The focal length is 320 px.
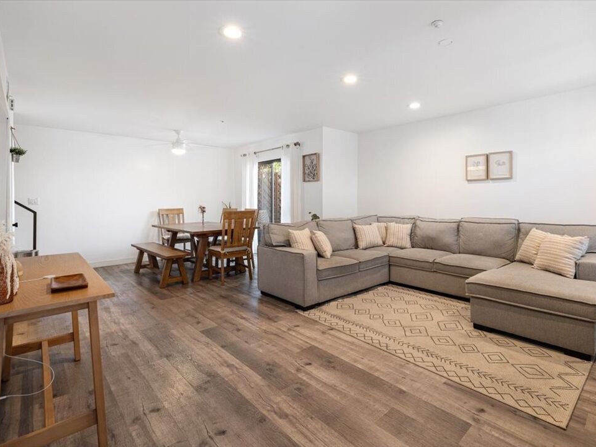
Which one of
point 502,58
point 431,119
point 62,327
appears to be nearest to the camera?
point 502,58

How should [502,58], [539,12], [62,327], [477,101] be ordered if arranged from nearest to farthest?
[539,12] → [502,58] → [62,327] → [477,101]

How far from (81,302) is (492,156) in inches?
179

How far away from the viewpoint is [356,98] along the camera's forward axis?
385cm

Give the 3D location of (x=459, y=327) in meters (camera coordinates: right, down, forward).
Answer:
(1.49, 0.95, 2.78)

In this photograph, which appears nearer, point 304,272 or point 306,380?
point 306,380

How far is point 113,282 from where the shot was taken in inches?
191

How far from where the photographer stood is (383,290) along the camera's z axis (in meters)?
3.97

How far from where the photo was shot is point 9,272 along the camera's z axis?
1.44 m

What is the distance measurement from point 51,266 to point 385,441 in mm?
2290

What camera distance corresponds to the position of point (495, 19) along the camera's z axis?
2.10 meters

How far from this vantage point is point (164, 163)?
6.81 meters

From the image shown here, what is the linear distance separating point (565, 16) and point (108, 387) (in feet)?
12.8

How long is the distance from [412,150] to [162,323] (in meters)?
4.21

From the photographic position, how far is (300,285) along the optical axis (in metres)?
3.39

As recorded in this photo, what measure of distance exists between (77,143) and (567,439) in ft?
23.8

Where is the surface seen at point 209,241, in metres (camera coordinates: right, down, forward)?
(-1.49, 0.32, 5.59)

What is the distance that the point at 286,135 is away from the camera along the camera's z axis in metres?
6.09

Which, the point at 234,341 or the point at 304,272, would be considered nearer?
the point at 234,341

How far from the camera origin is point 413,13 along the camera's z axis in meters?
2.08

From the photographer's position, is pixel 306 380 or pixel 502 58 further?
pixel 502 58

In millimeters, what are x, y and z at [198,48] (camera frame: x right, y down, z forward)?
(-813, -1452, 2709)

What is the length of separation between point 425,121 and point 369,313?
3.22 meters
